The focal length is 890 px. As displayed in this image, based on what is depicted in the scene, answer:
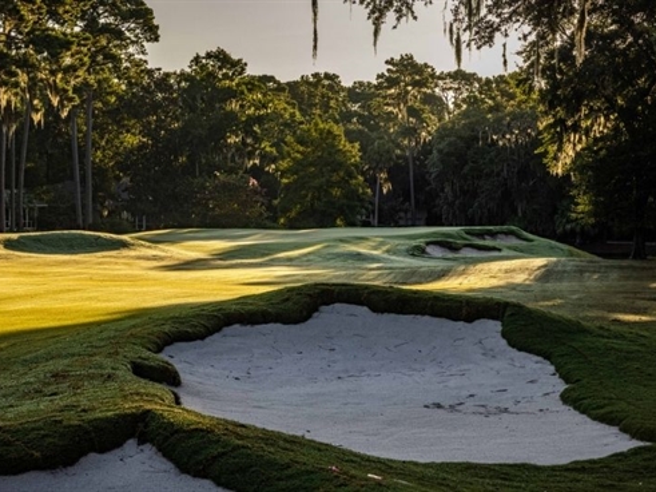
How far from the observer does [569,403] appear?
10842mm

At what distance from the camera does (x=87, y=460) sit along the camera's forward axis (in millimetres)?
6591

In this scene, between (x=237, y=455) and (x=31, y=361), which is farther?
(x=31, y=361)

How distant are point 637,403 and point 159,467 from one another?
620cm

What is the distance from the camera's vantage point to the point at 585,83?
34245mm

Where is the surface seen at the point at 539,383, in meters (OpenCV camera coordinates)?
(2.82, 1.83, 12.10)

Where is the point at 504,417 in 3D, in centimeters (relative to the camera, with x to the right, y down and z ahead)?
(204, 199, 1043)

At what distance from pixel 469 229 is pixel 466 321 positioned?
138 feet

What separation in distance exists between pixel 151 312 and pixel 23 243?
26636 millimetres

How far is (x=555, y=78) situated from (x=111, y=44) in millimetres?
39970

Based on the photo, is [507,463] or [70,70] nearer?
[507,463]

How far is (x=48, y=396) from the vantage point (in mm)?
8260

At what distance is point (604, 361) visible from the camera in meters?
12.8

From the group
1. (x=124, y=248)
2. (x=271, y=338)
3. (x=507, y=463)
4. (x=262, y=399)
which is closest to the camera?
(x=507, y=463)

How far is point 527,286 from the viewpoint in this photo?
26234mm

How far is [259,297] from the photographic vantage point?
16.2 metres

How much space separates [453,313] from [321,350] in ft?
8.69

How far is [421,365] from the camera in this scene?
13.6 m

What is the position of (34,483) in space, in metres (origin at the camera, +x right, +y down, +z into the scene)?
(-2.07, 1.67, 6.21)

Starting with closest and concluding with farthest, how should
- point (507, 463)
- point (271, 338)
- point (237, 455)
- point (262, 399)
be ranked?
point (237, 455) → point (507, 463) → point (262, 399) → point (271, 338)

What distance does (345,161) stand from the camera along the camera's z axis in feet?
253

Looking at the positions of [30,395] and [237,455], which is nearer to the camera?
[237,455]

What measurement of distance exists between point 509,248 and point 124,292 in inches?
1249
